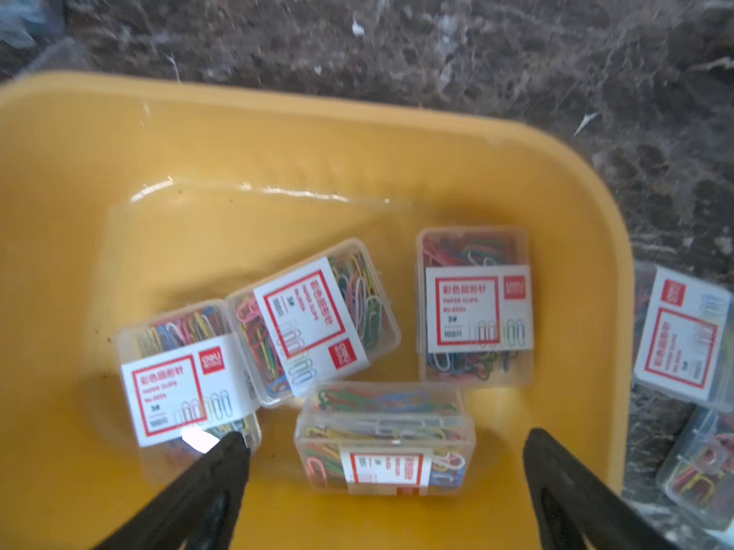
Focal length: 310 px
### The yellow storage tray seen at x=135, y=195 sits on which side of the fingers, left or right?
left

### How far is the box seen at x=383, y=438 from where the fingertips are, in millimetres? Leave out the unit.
26

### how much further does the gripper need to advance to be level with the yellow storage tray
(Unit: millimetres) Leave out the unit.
101

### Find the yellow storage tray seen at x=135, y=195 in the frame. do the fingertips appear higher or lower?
lower

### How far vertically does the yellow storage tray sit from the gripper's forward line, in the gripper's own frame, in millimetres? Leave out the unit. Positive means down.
-49

